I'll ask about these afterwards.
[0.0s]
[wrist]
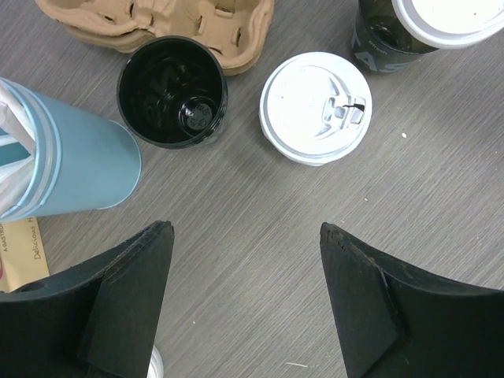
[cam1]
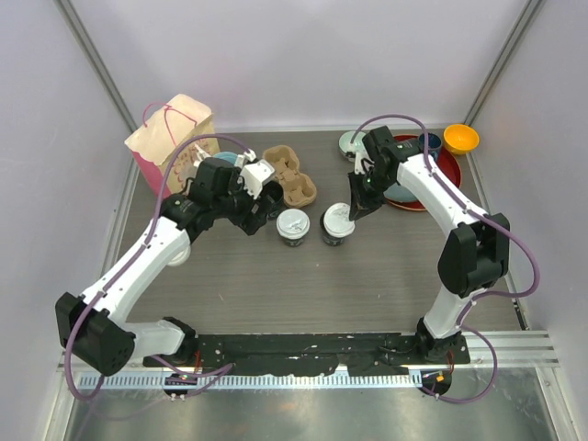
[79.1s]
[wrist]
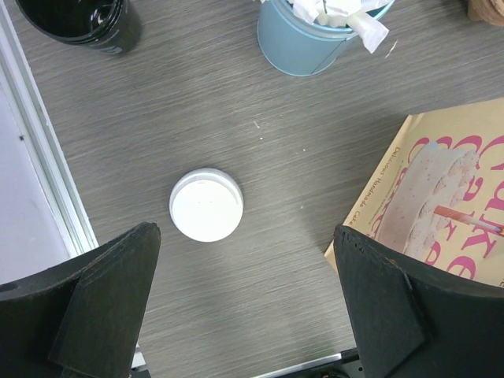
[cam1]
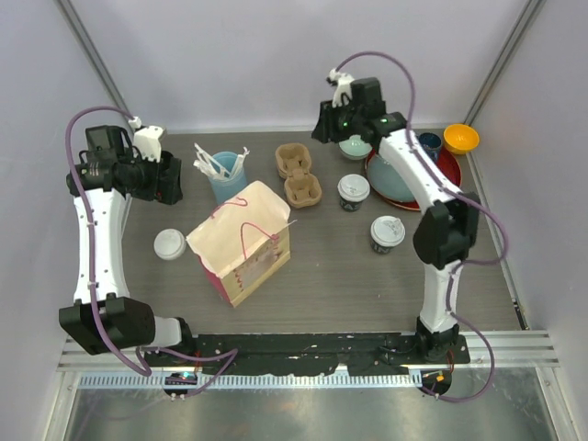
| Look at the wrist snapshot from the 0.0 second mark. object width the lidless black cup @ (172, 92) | 9 cm |
